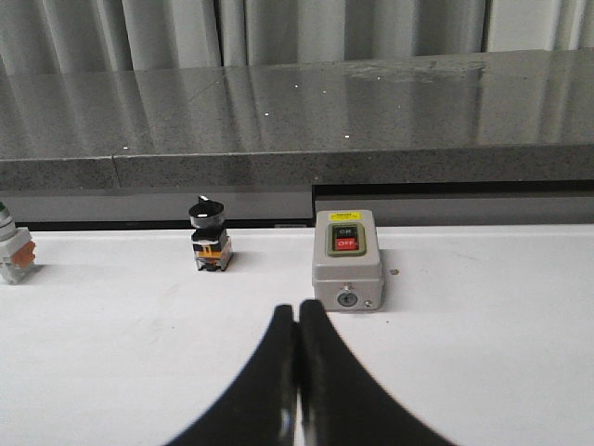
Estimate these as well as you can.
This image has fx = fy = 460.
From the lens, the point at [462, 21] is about 103.5 centimeters away.
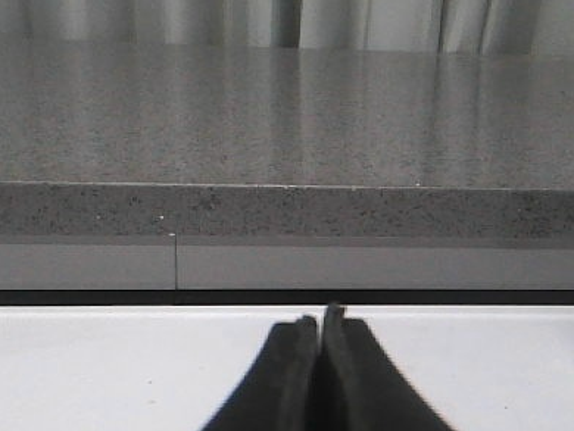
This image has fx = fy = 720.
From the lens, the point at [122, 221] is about 51.8 centimeters away.
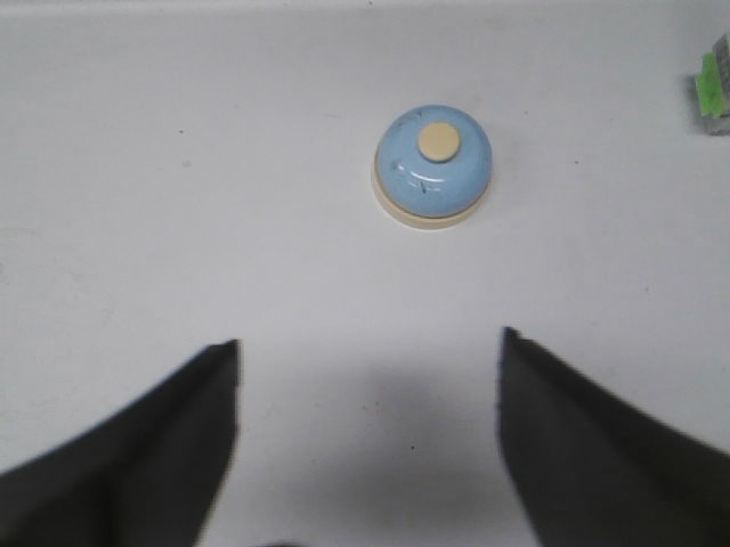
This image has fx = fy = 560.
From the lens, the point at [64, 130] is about 31.4 centimeters away.
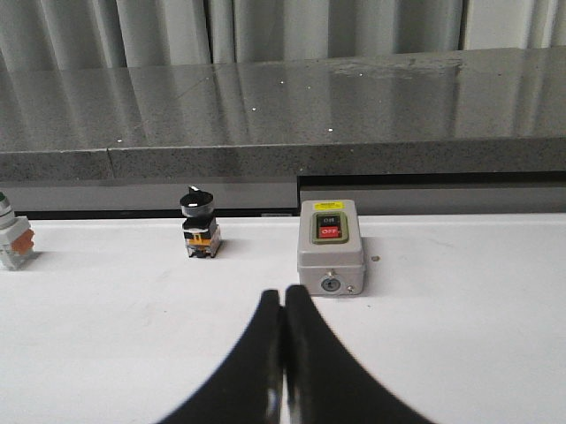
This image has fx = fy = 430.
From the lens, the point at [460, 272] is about 41.8 centimeters away.
